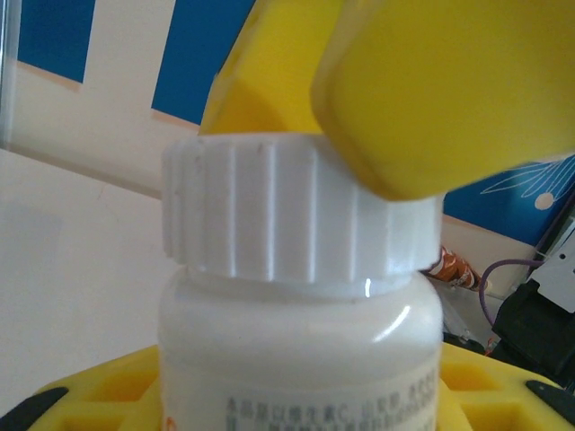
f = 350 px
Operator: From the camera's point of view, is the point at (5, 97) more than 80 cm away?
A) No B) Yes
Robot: A
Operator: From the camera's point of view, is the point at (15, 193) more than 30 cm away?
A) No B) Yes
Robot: B
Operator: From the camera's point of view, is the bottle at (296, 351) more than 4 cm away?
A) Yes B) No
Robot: A
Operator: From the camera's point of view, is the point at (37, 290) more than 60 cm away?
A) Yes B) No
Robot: B
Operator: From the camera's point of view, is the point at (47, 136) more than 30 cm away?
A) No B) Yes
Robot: B
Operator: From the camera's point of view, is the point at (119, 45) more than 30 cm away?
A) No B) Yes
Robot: B
